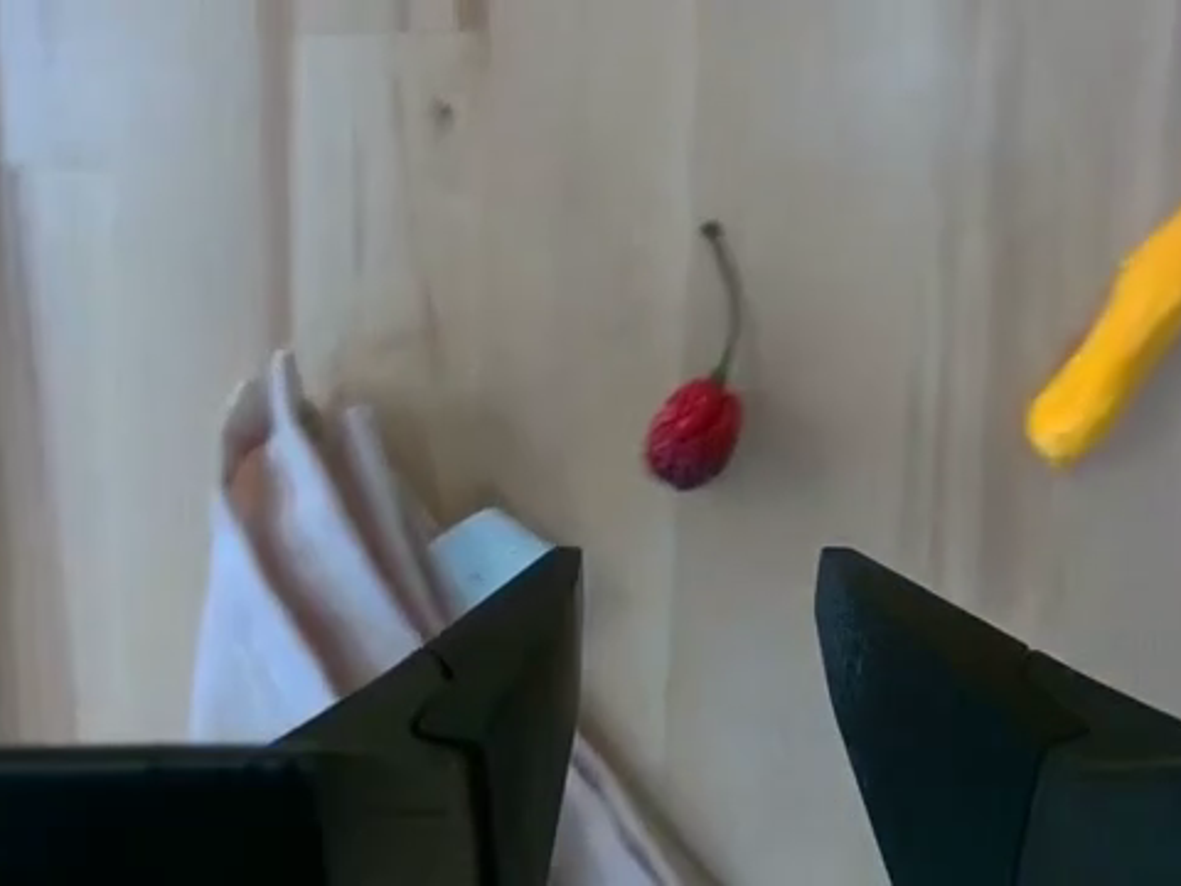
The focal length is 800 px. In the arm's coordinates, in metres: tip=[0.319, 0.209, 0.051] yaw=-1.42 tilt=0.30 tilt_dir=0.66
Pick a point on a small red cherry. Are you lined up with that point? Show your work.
Small red cherry: at (692, 436)
Where the gripper would land: (736, 515)
Gap right in the image ~ -0.007 m
Gap up in the image ~ 0.017 m
Image right, in the arm's axes = (cos(yaw), sin(yaw)) = (cos(-1.42), sin(-1.42)) = (0.150, -0.989)
Image up, in the arm's axes = (-sin(yaw), cos(yaw)) = (0.989, 0.150)
Move = gap right * image right + gap up * image up = -0.007 * (0.150, -0.989) + 0.017 * (0.989, 0.150) = (0.016, 0.009) m
Goal = tip + move = (0.319, 0.209) + (0.016, 0.009) = (0.335, 0.218) m
Distance to move = sqrt(0.016**2 + 0.009**2) = 0.018 m
Lined up (within 0.02 m)? 0.018 < 0.02, so yes
